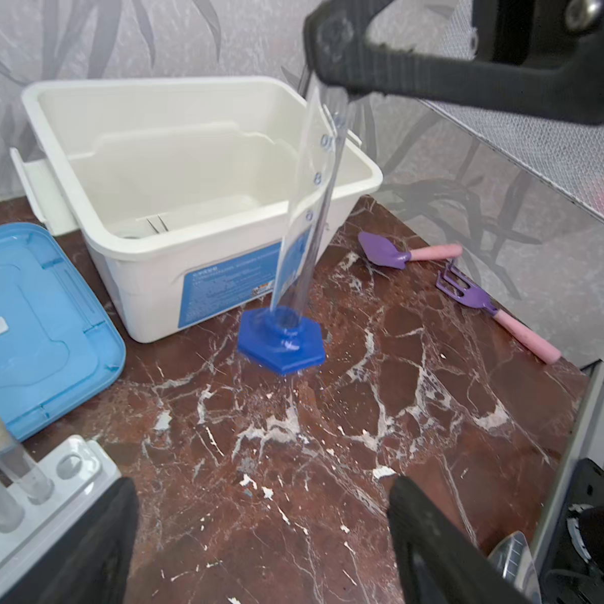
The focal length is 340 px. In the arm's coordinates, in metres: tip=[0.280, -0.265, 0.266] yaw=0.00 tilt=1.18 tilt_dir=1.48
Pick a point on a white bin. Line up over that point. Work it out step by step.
White bin: at (142, 284)
Where the gripper would land: (192, 575)
Error right in the image ≈ -0.074 m
Error up in the image ≈ 0.181 m
Image right, in the arm's axes = (cos(yaw), sin(yaw)) = (cos(0.00), sin(0.00)) = (1.000, 0.000)
Image up, in the arm's axes = (-sin(yaw), cos(yaw)) = (0.000, 1.000)
Move = error right · image right + error up · image up = -0.074 · (1.000, 0.000) + 0.181 · (0.000, 1.000) = (-0.074, 0.181) m
New position = tip + move = (0.280, -0.265) + (-0.074, 0.181) = (0.206, -0.084) m
Length of the move = √((-0.074)² + 0.181²) = 0.196 m
Lined up before moving (within 0.02 m)? 0.196 ≥ 0.02, so no
